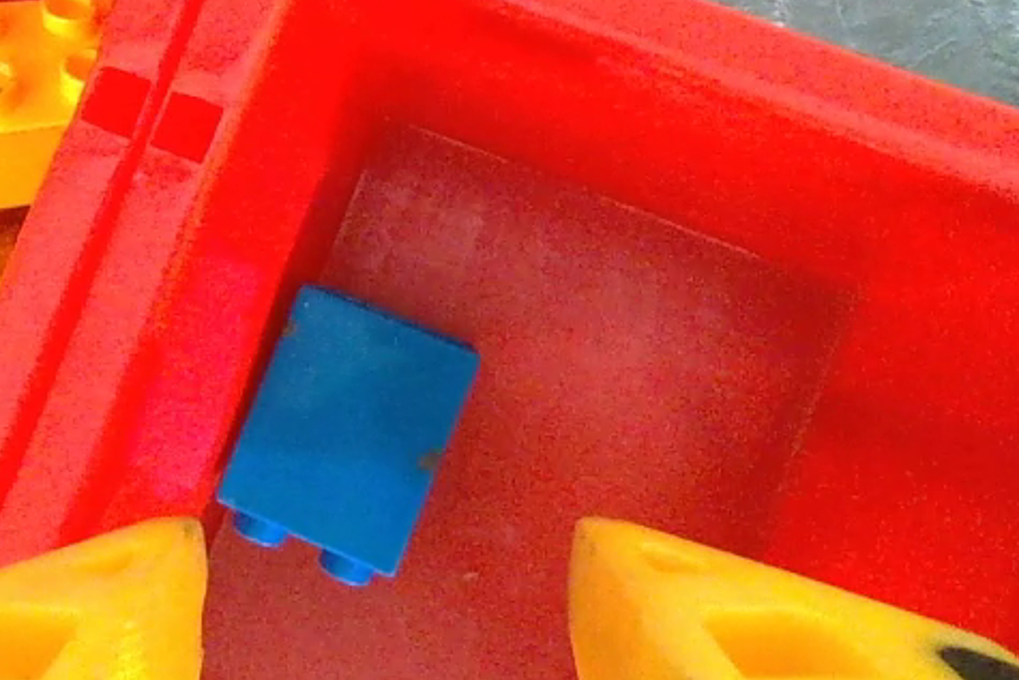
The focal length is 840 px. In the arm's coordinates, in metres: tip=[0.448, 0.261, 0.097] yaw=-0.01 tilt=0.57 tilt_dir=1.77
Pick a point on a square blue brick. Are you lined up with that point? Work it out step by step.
Square blue brick: pixel (350, 432)
Where the gripper would land: (422, 492)
Error right in the image ≈ -0.011 m
Error up in the image ≈ 0.009 m
Image right, in the arm's axes = (cos(yaw), sin(yaw)) = (cos(-0.01), sin(-0.01)) = (1.000, -0.010)
Image up, in the arm's axes = (-sin(yaw), cos(yaw)) = (0.010, 1.000)
Move = error right · image right + error up · image up = -0.011 · (1.000, -0.010) + 0.009 · (0.010, 1.000) = (-0.011, 0.009) m
New position = tip + move = (0.448, 0.261) + (-0.011, 0.009) = (0.437, 0.270) m
Distance to move = √((-0.011)² + 0.009²) = 0.014 m
Lined up (within 0.02 m)? 0.014 < 0.02, so yes
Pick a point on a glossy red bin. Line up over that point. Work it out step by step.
Glossy red bin: pixel (657, 58)
Where the gripper would land: (422, 492)
Error right in the image ≈ 0.030 m
Error up in the image ≈ 0.055 m
Image right, in the arm's axes = (cos(yaw), sin(yaw)) = (cos(-0.01), sin(-0.01)) = (1.000, -0.010)
Image up, in the arm's axes = (-sin(yaw), cos(yaw)) = (0.010, 1.000)
Move = error right · image right + error up · image up = 0.030 · (1.000, -0.010) + 0.055 · (0.010, 1.000) = (0.031, 0.055) m
New position = tip + move = (0.448, 0.261) + (0.031, 0.055) = (0.479, 0.316) m
Distance to move = √(0.031² + 0.055²) = 0.063 m
Lined up before the move (within 0.02 m)? 0.063 ≥ 0.02, so no
